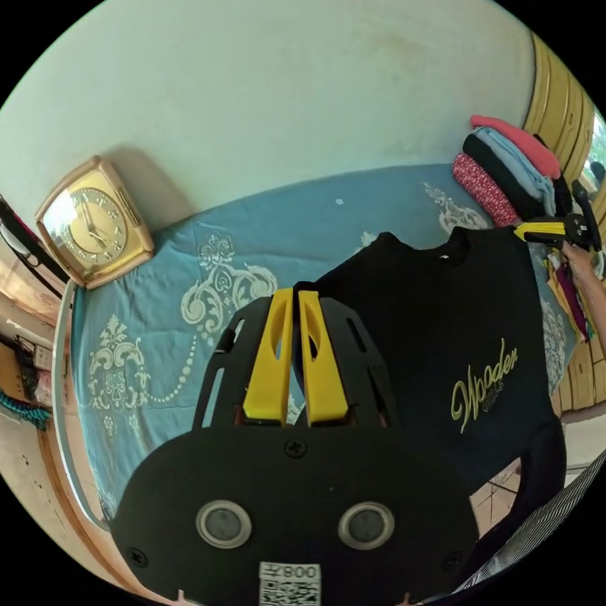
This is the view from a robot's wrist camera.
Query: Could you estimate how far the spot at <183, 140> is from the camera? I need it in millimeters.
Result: 342
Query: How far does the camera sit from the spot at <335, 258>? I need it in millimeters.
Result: 449
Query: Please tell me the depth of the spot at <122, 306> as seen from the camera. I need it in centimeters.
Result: 42.8
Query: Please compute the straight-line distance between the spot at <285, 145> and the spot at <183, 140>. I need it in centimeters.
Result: 28.4
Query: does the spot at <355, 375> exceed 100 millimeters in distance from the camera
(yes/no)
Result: no
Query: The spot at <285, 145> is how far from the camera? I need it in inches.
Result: 18.1
